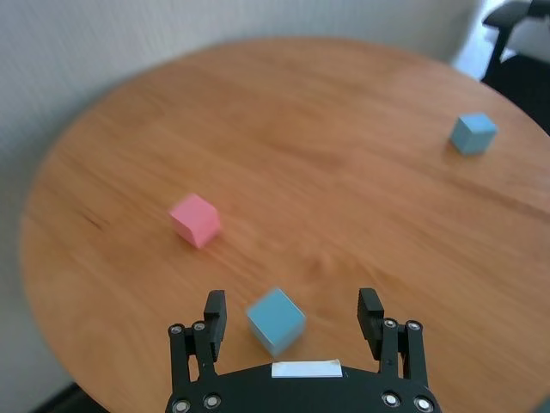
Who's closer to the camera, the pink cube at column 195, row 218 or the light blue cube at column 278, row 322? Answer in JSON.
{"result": "light blue cube"}

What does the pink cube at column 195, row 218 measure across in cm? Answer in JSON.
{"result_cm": 4.3}

